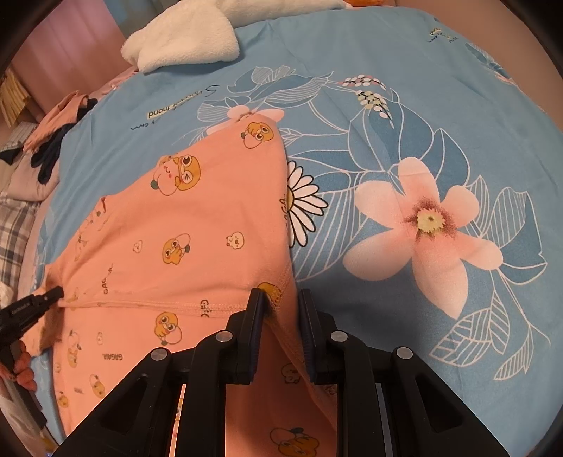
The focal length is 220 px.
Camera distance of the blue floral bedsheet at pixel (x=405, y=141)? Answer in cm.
14 centimetres
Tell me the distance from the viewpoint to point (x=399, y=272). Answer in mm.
103 millimetres
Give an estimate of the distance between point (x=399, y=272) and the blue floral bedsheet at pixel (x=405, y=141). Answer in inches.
4 inches
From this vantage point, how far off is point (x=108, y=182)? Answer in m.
0.25 metres
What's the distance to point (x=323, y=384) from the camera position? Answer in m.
0.06 metres
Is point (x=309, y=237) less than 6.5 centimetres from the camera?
nope
